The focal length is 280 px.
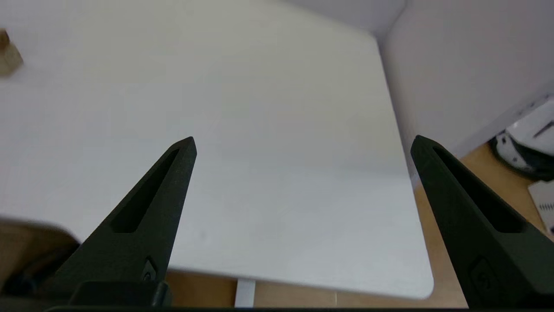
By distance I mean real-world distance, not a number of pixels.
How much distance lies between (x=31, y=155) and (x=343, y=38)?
0.574 m

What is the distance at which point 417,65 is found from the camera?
476 millimetres

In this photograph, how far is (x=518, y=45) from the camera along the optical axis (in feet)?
1.013

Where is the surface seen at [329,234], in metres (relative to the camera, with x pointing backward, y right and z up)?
(-0.334, 0.061, -0.092)

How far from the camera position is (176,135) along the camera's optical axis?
13.74 inches

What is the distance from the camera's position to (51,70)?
0.350m

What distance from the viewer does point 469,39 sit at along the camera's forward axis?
14.74 inches

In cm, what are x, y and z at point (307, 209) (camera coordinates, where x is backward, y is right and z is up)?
(-34.4, 3.6, -6.5)

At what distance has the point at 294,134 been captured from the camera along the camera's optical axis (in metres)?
0.409

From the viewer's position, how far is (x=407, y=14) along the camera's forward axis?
1.703 ft

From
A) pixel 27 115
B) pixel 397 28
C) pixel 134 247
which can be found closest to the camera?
pixel 134 247

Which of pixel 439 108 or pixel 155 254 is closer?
pixel 155 254

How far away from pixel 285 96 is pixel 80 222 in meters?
0.316

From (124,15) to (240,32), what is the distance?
191 millimetres

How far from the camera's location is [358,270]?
1.046ft

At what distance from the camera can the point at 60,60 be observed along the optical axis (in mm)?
362

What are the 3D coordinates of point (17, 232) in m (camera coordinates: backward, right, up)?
(-0.246, -0.230, -0.067)

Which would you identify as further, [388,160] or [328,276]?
[388,160]

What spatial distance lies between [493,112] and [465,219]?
12.45 inches

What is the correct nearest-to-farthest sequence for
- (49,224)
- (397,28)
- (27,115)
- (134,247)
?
(134,247) → (49,224) → (27,115) → (397,28)

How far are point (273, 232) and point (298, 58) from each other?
33.7cm

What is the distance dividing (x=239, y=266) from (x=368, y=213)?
0.595 ft

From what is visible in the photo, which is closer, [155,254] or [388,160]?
[155,254]
